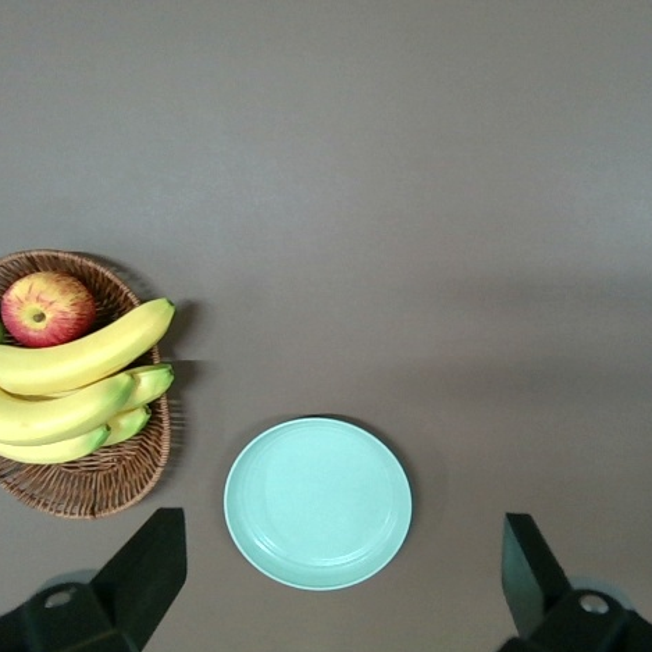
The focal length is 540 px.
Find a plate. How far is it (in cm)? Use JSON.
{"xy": [320, 502], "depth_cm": 59.0}
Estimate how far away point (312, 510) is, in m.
0.592
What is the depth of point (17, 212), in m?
0.535
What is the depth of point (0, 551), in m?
0.608
